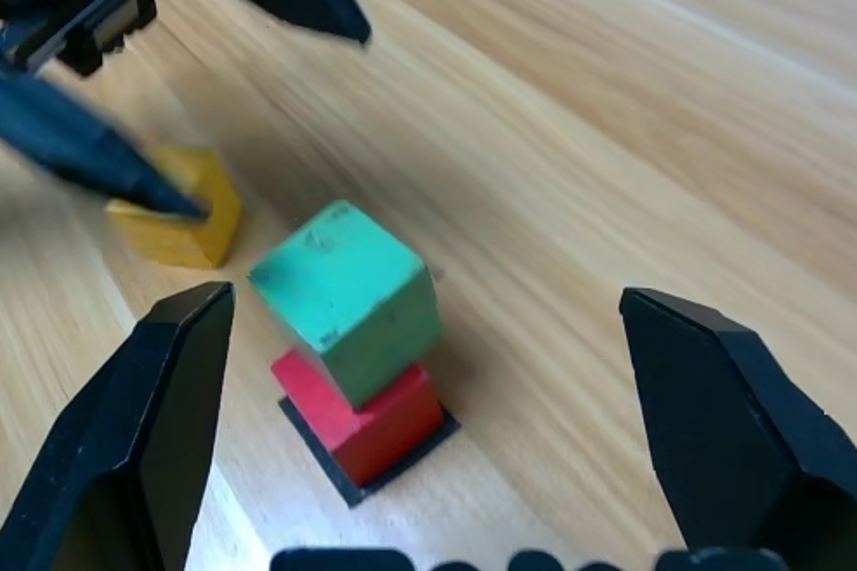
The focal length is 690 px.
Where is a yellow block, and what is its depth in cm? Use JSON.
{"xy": [169, 240], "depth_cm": 30.0}
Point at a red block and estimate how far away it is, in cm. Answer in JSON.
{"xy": [366, 439], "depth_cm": 22.2}
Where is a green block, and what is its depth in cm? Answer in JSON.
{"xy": [342, 283], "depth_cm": 20.1}
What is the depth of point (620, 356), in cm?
25.0
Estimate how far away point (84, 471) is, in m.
0.079
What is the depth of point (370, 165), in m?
0.332
